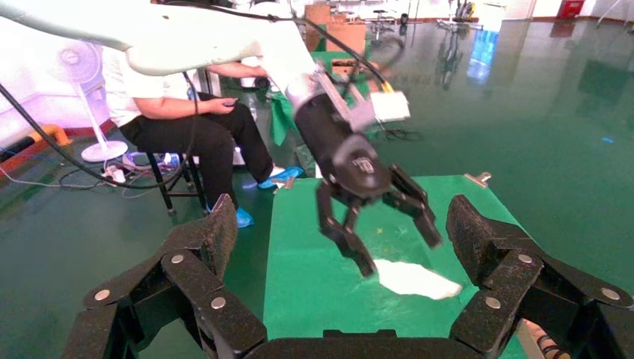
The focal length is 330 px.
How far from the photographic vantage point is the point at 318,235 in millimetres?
747

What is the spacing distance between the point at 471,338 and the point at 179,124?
1.10 metres

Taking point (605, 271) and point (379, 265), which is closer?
point (379, 265)

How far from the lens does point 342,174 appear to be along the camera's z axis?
332 millimetres

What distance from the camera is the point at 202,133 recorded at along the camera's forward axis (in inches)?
41.98

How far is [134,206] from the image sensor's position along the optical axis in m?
1.38

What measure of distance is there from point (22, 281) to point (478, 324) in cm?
143.4

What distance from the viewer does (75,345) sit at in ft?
0.24

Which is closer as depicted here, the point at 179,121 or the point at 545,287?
the point at 545,287

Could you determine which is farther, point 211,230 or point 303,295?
point 303,295

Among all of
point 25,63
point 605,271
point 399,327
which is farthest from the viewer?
point 25,63

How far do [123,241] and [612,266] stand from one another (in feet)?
5.46

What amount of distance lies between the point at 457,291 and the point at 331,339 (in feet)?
2.05

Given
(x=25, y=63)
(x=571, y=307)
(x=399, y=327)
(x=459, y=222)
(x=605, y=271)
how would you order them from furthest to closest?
(x=25, y=63)
(x=605, y=271)
(x=399, y=327)
(x=459, y=222)
(x=571, y=307)

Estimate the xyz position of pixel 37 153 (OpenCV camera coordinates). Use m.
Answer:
(-1.548, -0.162, 1.771)

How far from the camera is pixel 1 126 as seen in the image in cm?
159.2

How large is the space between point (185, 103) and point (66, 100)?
1.18 metres

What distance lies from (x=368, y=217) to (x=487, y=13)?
3.40m

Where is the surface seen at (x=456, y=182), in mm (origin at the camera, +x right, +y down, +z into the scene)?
(386, -3, 916)

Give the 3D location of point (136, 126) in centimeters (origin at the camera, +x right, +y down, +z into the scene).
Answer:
(-57.6, -18.0, 102.2)

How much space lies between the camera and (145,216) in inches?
52.08

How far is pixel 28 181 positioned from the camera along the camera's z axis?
1.55 m

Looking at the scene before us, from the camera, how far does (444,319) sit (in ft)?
1.85
